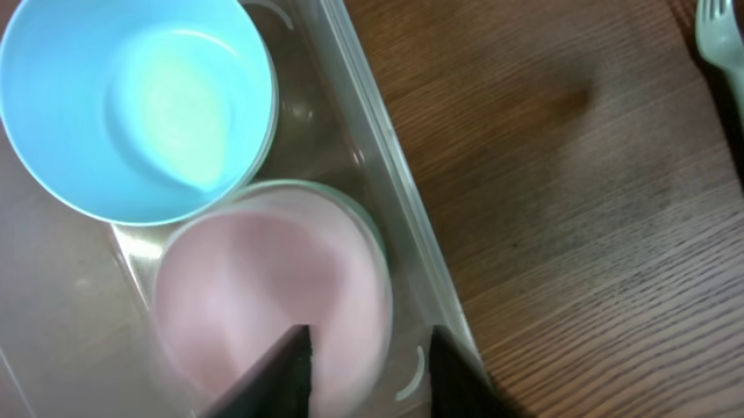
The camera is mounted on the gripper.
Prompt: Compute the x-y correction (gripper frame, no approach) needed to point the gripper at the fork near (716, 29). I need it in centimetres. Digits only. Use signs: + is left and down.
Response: -21.0, -7.0

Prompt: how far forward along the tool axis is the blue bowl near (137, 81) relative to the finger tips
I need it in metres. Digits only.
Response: 0.142

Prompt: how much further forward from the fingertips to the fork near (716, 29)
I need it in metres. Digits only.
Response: 0.184

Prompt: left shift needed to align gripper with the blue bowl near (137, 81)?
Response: Yes.

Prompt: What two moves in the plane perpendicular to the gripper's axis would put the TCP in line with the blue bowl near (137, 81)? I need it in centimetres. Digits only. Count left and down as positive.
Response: 12.8, -4.5

